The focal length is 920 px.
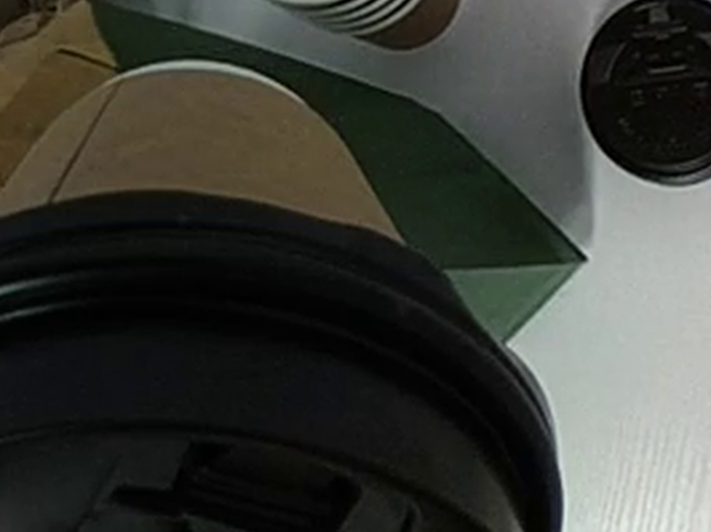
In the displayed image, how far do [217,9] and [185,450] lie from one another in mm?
501

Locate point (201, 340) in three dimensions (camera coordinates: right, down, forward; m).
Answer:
(-0.013, 0.006, 0.077)

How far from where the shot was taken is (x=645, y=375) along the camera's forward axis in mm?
447

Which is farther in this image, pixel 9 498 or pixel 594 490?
pixel 594 490

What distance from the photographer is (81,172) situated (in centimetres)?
11.0

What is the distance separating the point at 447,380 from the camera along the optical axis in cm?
8.6

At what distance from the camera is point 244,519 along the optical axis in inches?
2.96

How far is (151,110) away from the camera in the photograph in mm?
125

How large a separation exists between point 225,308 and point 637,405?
40.5 cm

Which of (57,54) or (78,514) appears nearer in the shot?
(78,514)

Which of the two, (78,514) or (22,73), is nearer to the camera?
(78,514)

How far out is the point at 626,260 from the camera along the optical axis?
0.452m

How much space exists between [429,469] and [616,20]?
379mm

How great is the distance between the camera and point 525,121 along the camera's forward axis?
18.60 inches

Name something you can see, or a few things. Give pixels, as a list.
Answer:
- bag (434,185)

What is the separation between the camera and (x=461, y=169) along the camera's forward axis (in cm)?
42.8

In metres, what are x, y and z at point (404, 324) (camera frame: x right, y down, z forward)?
(0.004, 0.005, 0.083)

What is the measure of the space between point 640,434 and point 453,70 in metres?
0.214
